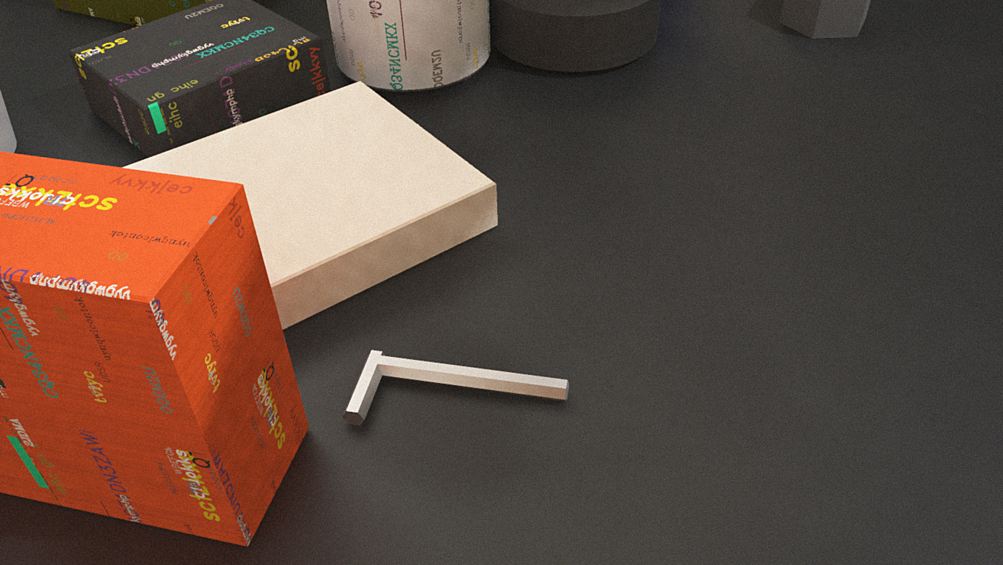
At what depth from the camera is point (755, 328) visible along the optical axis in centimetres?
27.9

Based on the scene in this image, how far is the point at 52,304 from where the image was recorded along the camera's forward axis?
0.566 feet

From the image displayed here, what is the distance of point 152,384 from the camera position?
0.601 feet

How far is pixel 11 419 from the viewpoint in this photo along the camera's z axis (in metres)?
0.208

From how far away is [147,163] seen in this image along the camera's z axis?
0.321 m

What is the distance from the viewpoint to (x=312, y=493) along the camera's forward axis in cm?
23.5

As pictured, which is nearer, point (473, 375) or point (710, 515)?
point (710, 515)

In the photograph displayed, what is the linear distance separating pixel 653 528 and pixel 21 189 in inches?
6.81

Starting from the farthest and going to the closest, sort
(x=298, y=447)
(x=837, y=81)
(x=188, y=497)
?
1. (x=837, y=81)
2. (x=298, y=447)
3. (x=188, y=497)

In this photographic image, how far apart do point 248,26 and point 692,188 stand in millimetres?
208

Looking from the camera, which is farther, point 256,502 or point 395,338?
point 395,338

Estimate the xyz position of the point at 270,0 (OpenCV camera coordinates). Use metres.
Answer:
(-0.127, -0.155, 0.474)

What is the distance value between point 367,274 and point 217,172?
0.073 m

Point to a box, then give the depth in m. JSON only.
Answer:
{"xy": [200, 73], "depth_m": 0.352}

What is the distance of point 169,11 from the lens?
1.429ft

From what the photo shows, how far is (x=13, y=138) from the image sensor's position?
0.365 m

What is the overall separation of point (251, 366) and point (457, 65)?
0.218 metres

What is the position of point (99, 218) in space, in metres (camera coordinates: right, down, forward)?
(-0.086, -0.014, 0.184)
